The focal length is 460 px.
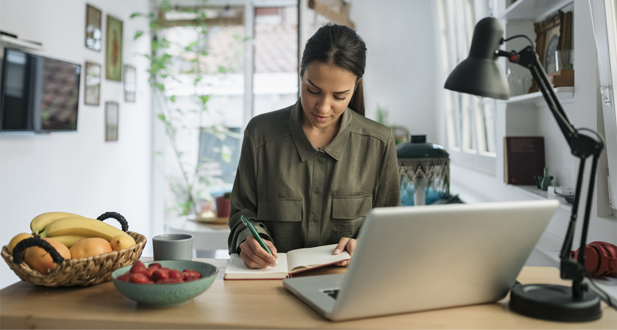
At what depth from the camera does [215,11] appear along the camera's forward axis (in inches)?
184

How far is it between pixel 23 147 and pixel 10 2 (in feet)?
2.81

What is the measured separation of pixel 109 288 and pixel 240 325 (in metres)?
0.36

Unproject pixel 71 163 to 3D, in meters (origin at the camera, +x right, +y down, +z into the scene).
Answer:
(-1.71, -0.01, 3.34)

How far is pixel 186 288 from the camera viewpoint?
2.72ft

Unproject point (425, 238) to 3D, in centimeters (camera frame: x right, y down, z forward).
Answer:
(19, 12, 74)

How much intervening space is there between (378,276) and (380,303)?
8 centimetres

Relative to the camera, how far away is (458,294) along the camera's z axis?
846 millimetres

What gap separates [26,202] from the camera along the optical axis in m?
2.89

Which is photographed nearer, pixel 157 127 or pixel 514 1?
pixel 514 1

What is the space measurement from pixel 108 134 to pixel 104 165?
264 millimetres

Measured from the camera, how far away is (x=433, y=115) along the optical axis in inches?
190

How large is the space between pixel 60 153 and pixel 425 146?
2.49 meters

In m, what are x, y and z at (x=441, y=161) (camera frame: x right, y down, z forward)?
(0.64, -0.01, 2.23)

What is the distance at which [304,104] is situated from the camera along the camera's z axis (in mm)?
1340

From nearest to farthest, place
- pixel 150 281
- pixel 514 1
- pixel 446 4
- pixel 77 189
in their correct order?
pixel 150 281 < pixel 514 1 < pixel 77 189 < pixel 446 4

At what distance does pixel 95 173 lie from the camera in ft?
12.0

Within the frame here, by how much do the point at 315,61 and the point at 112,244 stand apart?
2.32 ft

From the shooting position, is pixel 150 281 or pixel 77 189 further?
pixel 77 189

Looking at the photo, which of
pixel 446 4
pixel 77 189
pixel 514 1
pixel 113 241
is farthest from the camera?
pixel 446 4

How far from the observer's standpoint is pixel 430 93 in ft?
15.8

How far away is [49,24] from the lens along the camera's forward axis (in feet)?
10.1

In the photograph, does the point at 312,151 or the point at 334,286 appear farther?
the point at 312,151
